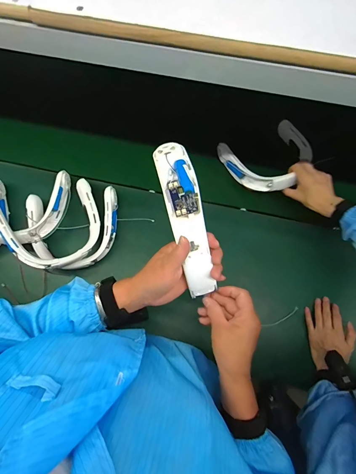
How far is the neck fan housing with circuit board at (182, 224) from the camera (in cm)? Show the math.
Endpoints: (166, 143), (207, 294)
Physical size ~ 23.0 cm
Size in pixels = sqrt((207 - 166)**2 + (294 - 143)**2) = 156 px
Focal length ~ 280 px
Depth = focal length * physical size / size in pixels = 280 * 23.0 / 156 = 41.3 cm
